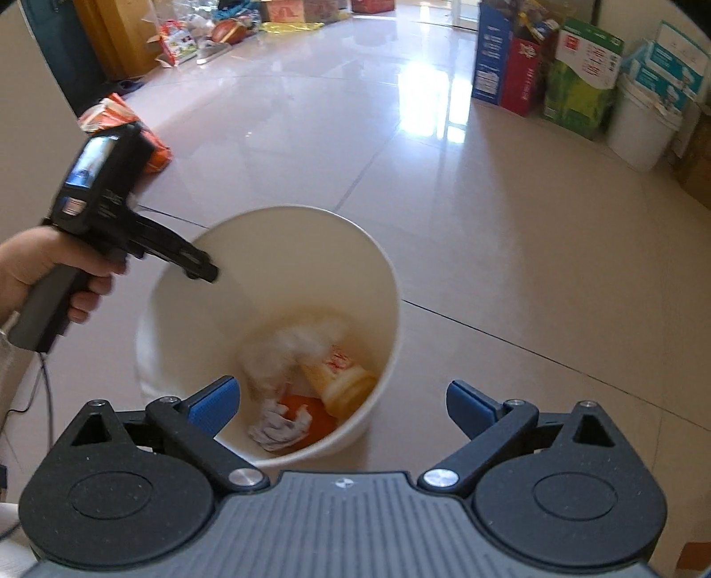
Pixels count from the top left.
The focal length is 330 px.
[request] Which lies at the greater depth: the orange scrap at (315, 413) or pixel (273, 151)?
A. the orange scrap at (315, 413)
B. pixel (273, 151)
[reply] B.
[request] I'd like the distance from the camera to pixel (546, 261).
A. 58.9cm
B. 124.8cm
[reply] A.
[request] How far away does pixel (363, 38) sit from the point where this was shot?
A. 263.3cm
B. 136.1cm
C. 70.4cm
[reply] B.
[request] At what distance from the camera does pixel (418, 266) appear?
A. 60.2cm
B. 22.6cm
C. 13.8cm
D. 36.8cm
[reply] A.
